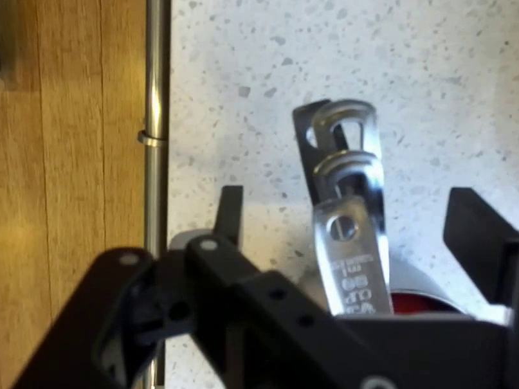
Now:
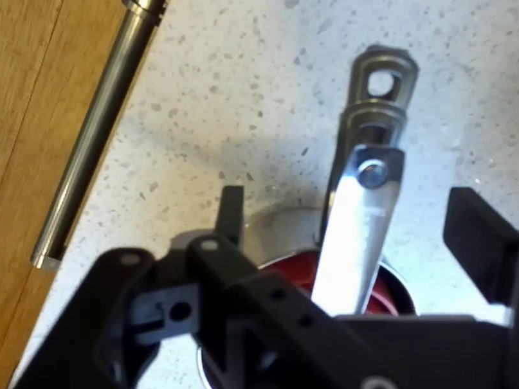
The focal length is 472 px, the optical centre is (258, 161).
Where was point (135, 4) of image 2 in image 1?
[149, 138]
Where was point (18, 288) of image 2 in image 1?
out of view
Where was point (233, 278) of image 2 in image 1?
on the gripper
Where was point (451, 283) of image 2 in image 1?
out of view
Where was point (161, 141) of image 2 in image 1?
hidden
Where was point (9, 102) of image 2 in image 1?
[89, 244]
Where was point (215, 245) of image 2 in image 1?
on the gripper
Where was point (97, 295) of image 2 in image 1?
on the gripper
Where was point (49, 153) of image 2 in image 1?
hidden
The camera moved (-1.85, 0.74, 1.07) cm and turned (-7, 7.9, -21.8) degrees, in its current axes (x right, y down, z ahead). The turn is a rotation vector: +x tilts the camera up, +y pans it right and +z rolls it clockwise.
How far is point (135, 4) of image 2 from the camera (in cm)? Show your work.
Match in image 1: (149, 138)
Lens distortion: small
Corrected for the turn = (149, 138) rotated by (7, -7.9, 21.8) degrees = (105, 24)
Parallax in x = 105 - 135 = -30 px
Pixels from centre = 105 - 258 = -153 px
Depth = (focal length * move right - pixels from centre * move ahead) / parallax = (472 * (-1.85) - (-153) * 1.07) / (-30) = (-873.2 - (-163.71)) / (-30) = -709.49 / (-30) = 23.6 cm
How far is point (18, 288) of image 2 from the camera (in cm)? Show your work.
Match in image 1: out of view, so can't triangulate
Estimated depth ~ 131.4 cm
